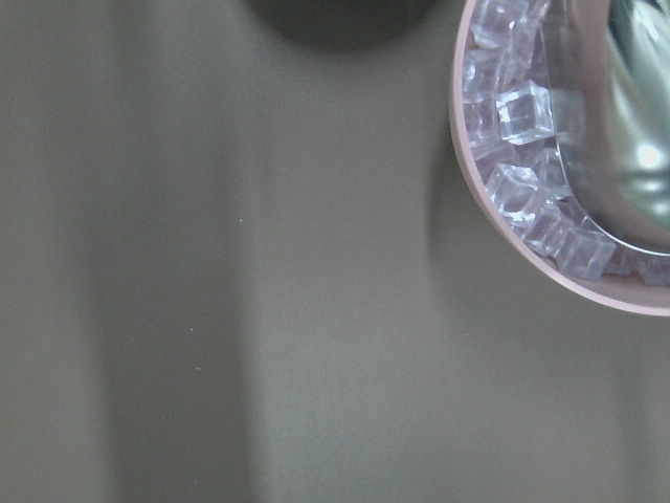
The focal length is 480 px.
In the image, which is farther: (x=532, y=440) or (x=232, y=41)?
(x=532, y=440)

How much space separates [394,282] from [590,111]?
0.144 meters

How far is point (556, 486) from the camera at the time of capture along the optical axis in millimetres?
322

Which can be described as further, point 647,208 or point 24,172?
point 24,172

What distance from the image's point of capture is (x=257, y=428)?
31.2 centimetres

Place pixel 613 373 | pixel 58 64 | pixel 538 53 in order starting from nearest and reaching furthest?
pixel 538 53 → pixel 58 64 → pixel 613 373

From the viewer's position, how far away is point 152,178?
0.974 ft

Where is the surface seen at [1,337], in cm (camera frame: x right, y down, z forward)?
(-20.9, 5.5, 30.1)

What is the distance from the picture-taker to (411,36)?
0.295 meters

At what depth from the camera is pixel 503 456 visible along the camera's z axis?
1.048 ft

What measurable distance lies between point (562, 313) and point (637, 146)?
13.0 cm

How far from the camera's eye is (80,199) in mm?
296

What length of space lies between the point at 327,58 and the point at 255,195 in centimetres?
9.4

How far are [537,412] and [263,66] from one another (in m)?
0.281

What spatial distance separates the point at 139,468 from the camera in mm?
311

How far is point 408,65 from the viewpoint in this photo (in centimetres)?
29.7

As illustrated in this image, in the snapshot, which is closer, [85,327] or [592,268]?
[592,268]

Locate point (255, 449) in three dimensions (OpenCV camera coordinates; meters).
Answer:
(-0.052, 0.129, 0.313)

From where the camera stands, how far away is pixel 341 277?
30.6cm

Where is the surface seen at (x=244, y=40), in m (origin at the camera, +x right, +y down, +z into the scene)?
(-0.055, -0.127, 0.292)

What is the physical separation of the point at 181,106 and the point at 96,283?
0.398 feet

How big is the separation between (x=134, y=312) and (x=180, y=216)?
0.067 m

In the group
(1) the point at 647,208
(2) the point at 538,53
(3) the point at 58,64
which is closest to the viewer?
(1) the point at 647,208
